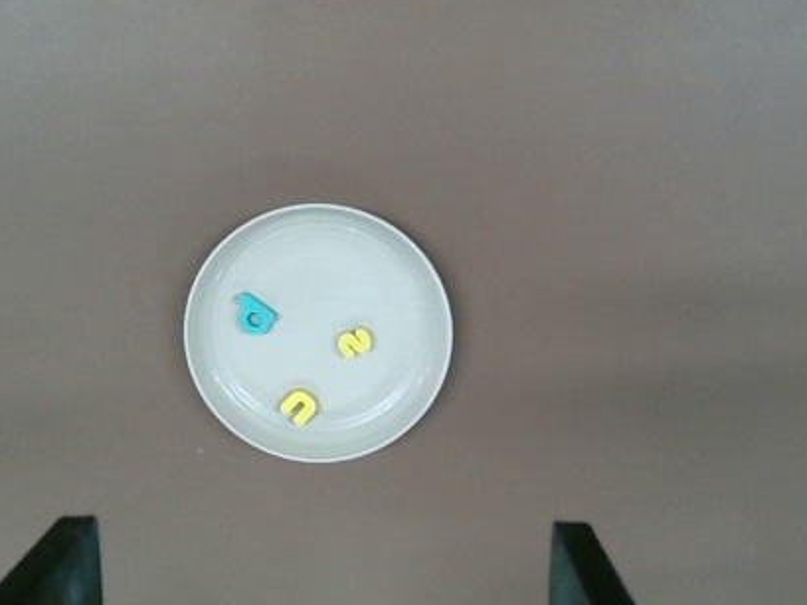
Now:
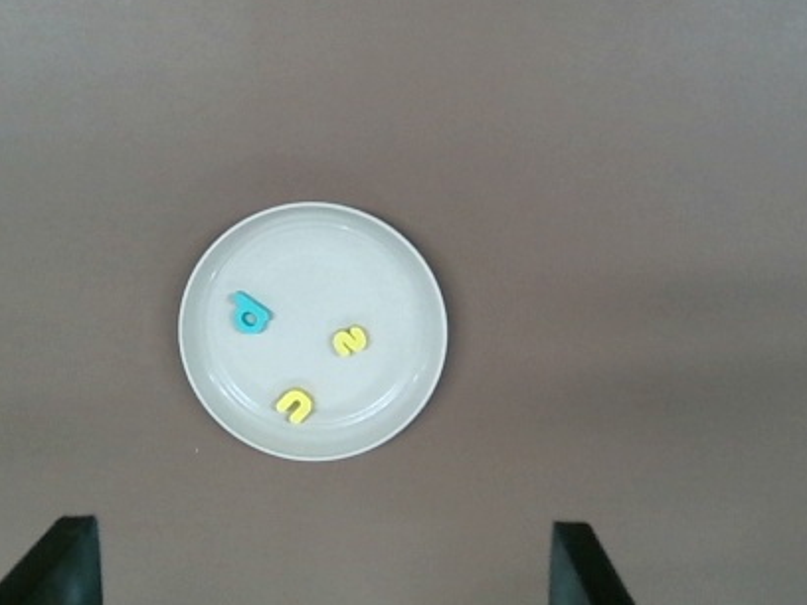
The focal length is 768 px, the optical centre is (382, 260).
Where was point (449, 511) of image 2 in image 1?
[453, 513]
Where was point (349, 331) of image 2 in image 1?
[354, 332]
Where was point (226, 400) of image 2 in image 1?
[230, 401]
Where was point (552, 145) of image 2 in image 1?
[559, 148]
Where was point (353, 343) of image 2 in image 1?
[357, 344]
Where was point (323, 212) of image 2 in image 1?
[329, 213]
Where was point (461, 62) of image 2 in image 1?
[469, 65]
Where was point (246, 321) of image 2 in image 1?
[251, 322]
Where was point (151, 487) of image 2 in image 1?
[154, 487]
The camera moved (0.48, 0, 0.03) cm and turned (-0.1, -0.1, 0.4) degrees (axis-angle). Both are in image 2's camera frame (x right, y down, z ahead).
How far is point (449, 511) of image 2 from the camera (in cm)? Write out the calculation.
In image 1: (453, 513)
Lens distortion: small
Corrected for the turn = (453, 513) rotated by (0.1, 0.1, -0.4) degrees = (456, 511)
Shift in x = 456 − 449 = 7 px, too small to triangulate
Depth ≈ 61.7 cm
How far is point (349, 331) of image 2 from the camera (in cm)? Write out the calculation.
In image 1: (354, 332)
Lens distortion: small
Corrected for the turn = (354, 332) rotated by (0.1, 0.1, -0.4) degrees = (356, 331)
Shift in x = 356 − 349 = 7 px, too small to triangulate
Depth ≈ 58.3 cm
